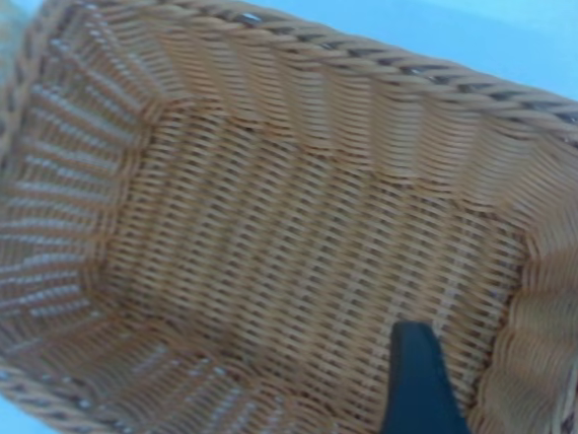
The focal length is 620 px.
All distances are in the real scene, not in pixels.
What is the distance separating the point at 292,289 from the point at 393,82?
0.436 ft

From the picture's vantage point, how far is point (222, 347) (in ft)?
1.126

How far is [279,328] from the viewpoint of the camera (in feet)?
1.115

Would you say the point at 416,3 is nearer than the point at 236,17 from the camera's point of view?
No

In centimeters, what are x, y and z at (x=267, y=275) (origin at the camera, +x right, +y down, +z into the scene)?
(-1.2, 3.3, 34.6)

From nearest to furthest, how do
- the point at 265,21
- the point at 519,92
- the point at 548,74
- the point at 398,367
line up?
the point at 398,367
the point at 519,92
the point at 265,21
the point at 548,74

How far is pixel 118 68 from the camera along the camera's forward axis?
0.328 metres

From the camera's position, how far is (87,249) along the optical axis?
354 millimetres

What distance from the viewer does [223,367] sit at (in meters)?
0.330

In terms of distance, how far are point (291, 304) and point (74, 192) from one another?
13.3 cm

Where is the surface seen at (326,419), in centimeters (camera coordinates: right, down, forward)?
(1.9, 10.4, 31.9)

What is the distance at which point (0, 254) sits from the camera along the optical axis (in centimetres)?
31.2

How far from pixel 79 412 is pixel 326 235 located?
150 mm

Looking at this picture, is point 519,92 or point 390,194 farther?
point 390,194

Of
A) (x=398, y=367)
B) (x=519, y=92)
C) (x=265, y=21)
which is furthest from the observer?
(x=265, y=21)

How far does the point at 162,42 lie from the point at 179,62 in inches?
0.63

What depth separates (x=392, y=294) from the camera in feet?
1.067

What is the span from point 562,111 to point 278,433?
191mm

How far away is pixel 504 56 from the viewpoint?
32.9cm

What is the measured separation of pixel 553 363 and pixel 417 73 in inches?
5.07

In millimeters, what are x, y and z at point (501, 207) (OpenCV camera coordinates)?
(106, -5, 308)

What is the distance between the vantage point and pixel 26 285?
325 mm

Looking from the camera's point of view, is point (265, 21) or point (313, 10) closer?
point (265, 21)
